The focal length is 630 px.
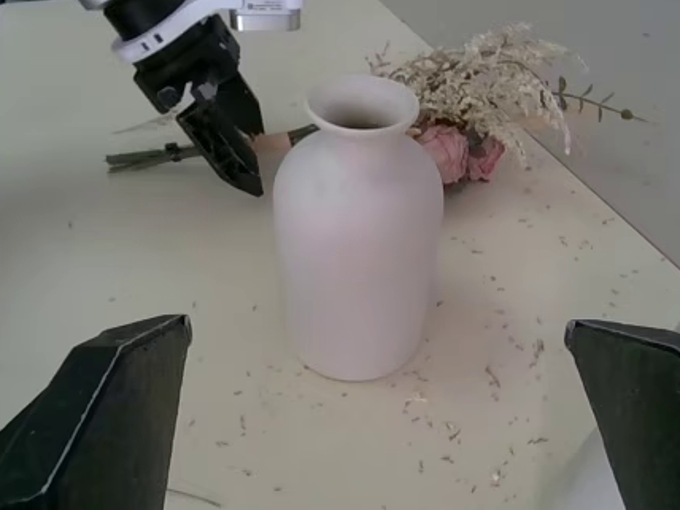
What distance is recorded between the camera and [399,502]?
274 mm

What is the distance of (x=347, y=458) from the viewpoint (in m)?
0.289

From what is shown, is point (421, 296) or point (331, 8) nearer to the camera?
point (421, 296)

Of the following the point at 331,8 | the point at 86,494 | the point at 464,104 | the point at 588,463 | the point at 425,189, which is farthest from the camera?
the point at 331,8

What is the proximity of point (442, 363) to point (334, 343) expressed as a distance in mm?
67

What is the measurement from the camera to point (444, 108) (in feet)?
1.274

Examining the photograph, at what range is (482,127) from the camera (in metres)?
0.396

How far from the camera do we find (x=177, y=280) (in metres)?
0.369

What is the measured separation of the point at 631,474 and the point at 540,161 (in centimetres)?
41.5

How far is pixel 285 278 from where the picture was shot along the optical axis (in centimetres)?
29.8

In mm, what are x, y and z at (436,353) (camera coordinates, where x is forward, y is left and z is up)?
(337, -51, -53)

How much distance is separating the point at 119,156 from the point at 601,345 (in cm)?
41.7

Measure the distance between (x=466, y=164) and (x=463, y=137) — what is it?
25mm

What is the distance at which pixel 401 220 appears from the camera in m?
0.257

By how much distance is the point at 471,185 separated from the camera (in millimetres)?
448

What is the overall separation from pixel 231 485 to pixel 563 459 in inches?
6.10

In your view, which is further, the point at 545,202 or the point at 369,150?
the point at 545,202

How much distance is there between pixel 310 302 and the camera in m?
0.291

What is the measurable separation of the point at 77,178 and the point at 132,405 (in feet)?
1.330

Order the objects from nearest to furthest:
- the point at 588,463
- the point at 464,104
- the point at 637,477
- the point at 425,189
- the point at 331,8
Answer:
the point at 637,477
the point at 588,463
the point at 425,189
the point at 464,104
the point at 331,8

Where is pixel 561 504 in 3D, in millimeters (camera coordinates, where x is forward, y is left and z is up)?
(236, -84, -95)

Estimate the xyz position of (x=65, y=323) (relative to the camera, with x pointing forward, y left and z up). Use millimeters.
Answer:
(342, 152, -38)

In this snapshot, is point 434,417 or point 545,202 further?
point 545,202
